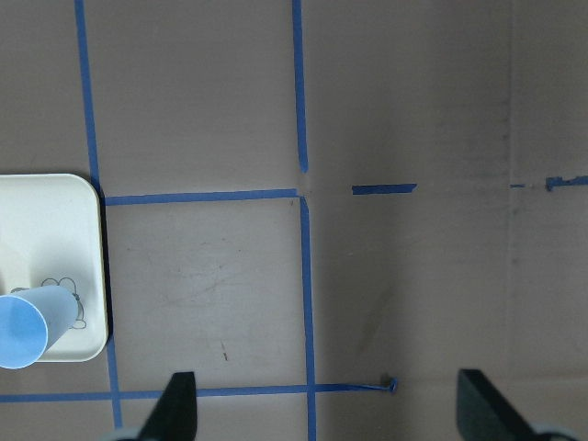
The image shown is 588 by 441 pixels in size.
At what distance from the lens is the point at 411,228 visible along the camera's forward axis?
49.7 cm

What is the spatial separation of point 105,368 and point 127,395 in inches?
1.68

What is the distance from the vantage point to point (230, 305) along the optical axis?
50.9cm

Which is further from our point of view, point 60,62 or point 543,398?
point 543,398

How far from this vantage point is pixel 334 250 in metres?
0.500

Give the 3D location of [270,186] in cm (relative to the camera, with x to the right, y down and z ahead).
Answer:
(-3.2, -3.8, 49.2)

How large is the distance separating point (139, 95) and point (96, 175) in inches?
4.15

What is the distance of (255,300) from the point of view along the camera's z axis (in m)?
0.508

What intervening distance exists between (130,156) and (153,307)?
180 mm

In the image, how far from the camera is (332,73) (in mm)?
477

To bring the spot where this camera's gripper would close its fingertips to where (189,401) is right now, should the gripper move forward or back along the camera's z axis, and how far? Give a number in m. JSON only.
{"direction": "back", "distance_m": 0.025}

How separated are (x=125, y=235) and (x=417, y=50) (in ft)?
1.298

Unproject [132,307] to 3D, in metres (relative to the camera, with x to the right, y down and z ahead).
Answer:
(-0.198, 0.105, 0.509)

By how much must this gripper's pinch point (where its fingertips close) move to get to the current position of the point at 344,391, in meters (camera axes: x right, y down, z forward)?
(0.045, 0.152, 0.360)

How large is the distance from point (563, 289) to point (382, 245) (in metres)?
0.224

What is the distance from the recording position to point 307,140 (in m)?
0.486

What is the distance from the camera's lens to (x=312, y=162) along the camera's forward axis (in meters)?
0.489

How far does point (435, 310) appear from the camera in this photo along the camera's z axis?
509 millimetres

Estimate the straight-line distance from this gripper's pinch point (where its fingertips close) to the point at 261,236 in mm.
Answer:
345

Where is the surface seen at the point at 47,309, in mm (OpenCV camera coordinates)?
(-259, 92, 438)

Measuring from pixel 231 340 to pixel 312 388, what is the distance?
0.381 feet

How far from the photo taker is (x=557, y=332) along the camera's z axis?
512mm

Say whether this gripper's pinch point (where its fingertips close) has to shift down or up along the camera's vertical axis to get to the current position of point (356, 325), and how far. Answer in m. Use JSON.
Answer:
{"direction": "down", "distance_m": 0.068}

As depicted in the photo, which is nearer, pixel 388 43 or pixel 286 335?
pixel 388 43
